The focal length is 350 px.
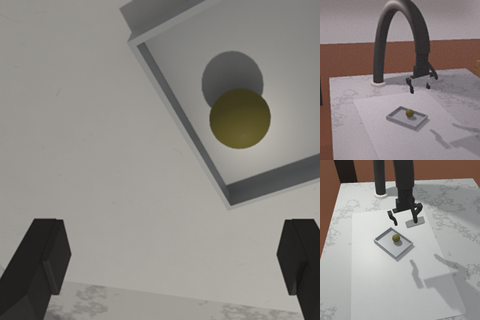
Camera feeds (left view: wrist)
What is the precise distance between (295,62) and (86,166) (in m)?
0.18

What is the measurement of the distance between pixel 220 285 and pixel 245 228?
0.09 meters

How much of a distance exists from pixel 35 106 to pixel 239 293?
29.1 cm

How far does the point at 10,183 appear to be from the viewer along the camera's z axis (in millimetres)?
313

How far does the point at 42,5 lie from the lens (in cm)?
21.8

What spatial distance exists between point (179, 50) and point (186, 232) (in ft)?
0.58

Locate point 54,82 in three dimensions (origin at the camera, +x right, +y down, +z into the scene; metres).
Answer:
(-0.075, -0.055, 0.249)

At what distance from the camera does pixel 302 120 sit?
246 mm

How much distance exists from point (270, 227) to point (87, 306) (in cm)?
25.4

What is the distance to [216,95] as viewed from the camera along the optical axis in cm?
24.0

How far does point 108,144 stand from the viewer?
0.28m

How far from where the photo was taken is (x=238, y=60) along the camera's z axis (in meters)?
0.22

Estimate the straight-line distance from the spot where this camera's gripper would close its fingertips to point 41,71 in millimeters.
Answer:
173

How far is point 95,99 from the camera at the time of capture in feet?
0.83

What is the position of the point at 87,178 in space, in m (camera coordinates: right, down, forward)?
(-0.063, 0.016, 0.302)

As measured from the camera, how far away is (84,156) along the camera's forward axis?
287 mm

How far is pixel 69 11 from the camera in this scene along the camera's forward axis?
0.717 ft

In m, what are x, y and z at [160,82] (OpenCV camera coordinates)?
(0.001, -0.051, 0.227)

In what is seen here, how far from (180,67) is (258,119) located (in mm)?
63
